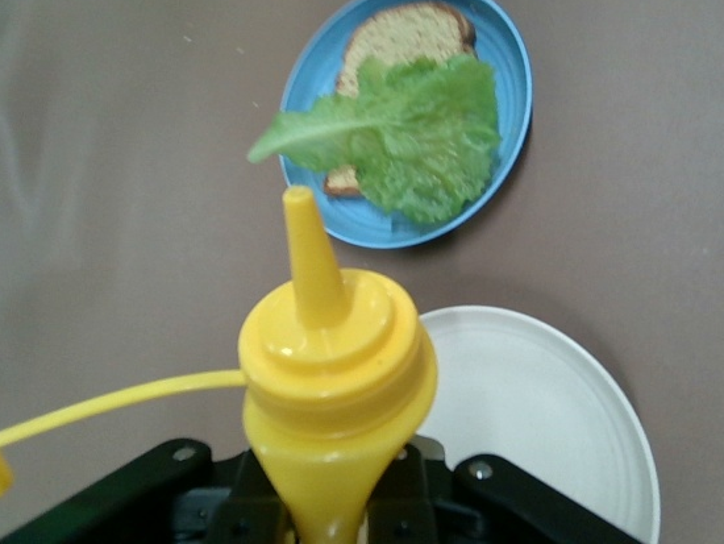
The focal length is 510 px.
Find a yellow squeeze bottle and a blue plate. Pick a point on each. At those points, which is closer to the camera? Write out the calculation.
Yellow squeeze bottle: pixel (333, 361), depth ≈ 9.7 cm
Blue plate: pixel (503, 44), depth ≈ 34.6 cm
Depths: 9.7 < 34.6
Answer: yellow squeeze bottle
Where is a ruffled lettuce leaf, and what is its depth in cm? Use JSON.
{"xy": [398, 136], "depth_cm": 33.8}
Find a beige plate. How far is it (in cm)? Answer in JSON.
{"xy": [543, 412], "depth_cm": 30.6}
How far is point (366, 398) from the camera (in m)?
0.10
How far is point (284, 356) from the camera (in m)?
0.10
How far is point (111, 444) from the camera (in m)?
0.47
